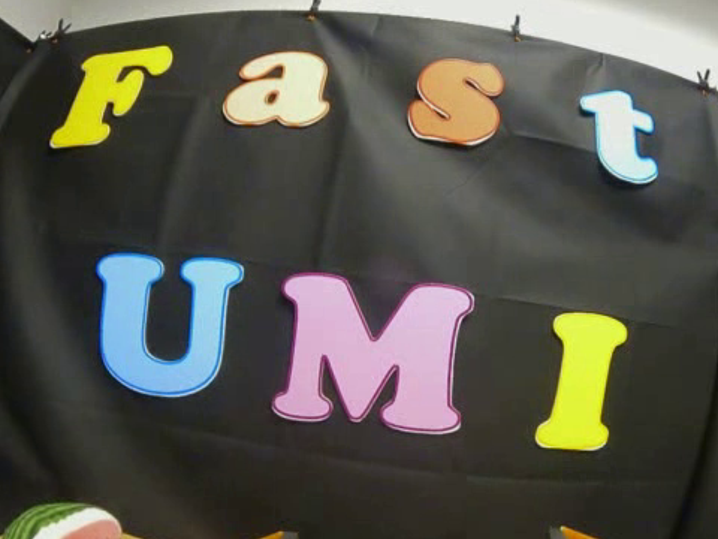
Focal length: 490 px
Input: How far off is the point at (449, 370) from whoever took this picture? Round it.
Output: It's roughly 34 in from the lens.
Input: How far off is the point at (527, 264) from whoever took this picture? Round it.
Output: It's roughly 35 in from the lens.
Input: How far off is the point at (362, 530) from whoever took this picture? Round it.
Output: It's roughly 32 in from the lens.
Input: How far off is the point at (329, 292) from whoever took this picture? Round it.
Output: It's roughly 36 in from the lens.
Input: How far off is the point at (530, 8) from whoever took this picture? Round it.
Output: It's roughly 43 in from the lens.
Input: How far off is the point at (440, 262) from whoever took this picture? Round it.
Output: It's roughly 36 in from the lens.
